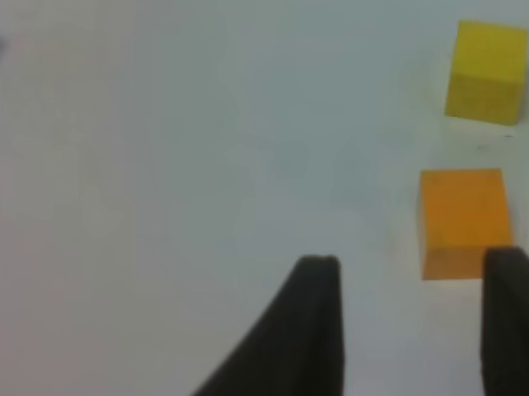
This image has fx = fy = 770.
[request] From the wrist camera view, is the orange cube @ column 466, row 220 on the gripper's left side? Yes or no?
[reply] no
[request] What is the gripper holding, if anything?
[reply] Nothing
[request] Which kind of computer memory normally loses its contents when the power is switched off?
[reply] RAM
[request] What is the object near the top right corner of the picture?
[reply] A yellow block
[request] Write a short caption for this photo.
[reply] Gripper above a pale surface with blocks
